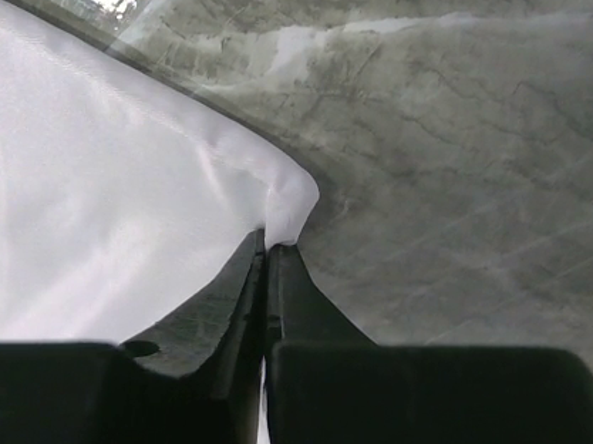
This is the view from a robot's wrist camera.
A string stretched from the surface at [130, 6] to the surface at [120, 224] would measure 6 cm.
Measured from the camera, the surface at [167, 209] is 15 cm away.
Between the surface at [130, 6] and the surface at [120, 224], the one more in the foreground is the surface at [130, 6].
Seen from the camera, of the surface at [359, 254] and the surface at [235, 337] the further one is the surface at [359, 254].
